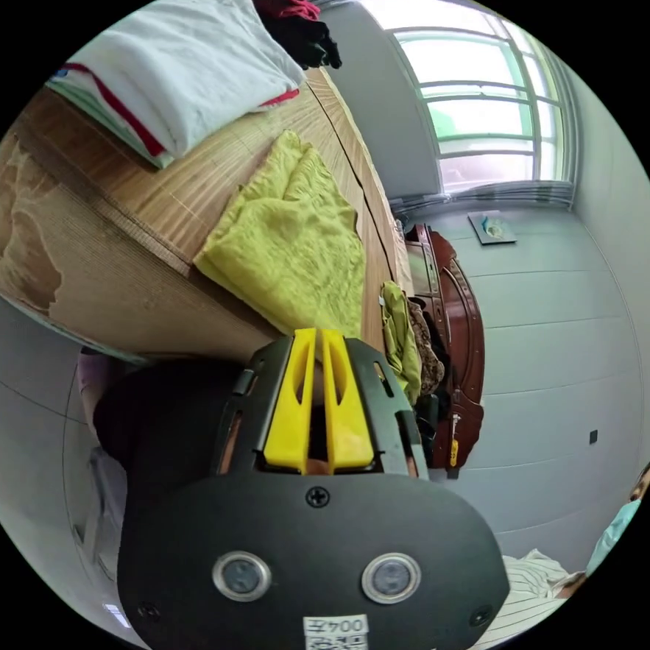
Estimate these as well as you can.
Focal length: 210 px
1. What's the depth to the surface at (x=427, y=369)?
1.05 meters.
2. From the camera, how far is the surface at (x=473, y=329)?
1.68 meters.
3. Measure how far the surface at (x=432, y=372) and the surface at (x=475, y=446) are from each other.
1.04 meters.
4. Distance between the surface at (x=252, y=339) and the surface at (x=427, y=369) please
1.07 meters.
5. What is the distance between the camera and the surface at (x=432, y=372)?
1.04 meters.
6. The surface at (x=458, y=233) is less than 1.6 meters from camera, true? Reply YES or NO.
NO.
